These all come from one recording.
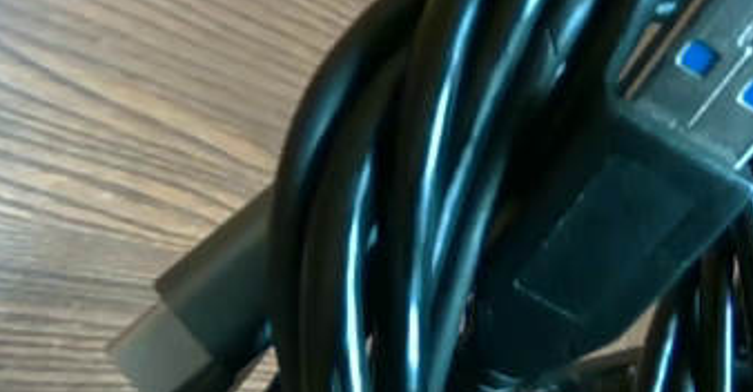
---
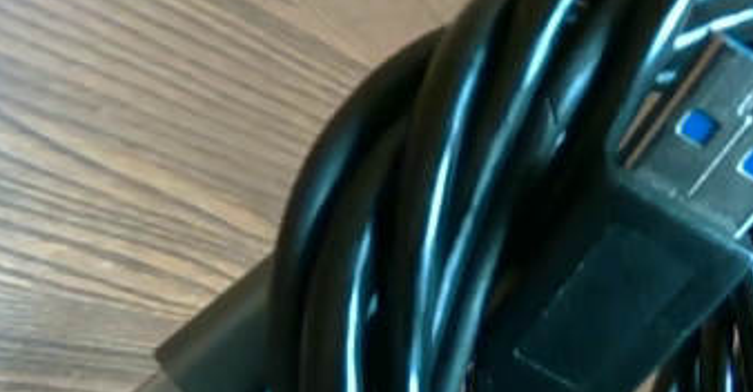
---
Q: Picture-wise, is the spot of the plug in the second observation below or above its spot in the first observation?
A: below
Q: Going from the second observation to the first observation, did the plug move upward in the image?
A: yes
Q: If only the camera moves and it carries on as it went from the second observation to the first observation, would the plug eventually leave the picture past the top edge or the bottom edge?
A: the top edge
